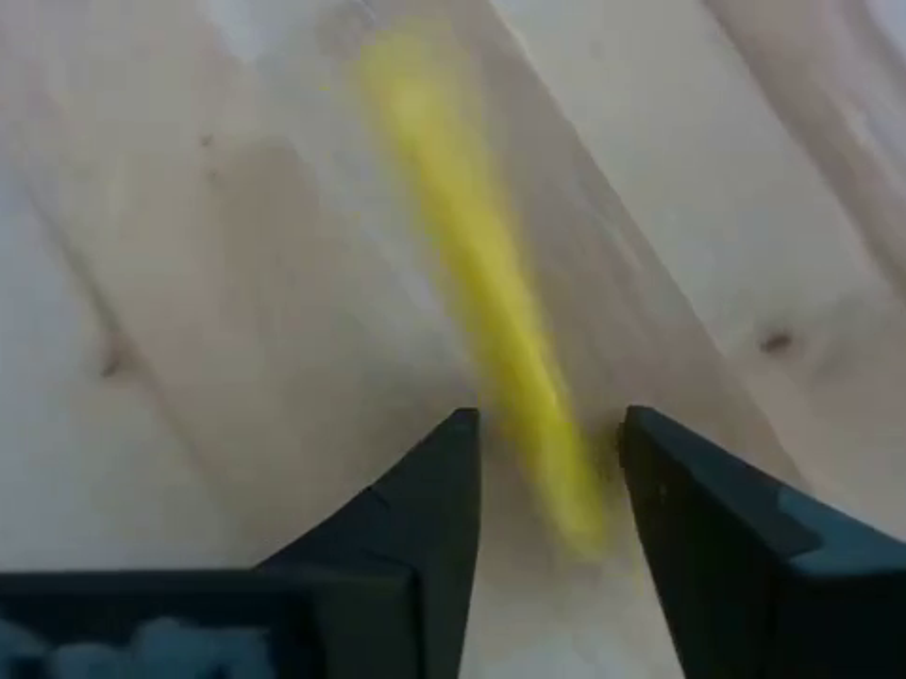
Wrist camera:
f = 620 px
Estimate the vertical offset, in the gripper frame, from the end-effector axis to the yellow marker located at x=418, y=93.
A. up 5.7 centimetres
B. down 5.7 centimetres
A. up 5.7 centimetres

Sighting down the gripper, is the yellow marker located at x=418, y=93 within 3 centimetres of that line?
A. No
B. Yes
A. No

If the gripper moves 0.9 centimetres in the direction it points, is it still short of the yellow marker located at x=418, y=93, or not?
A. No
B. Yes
B. Yes

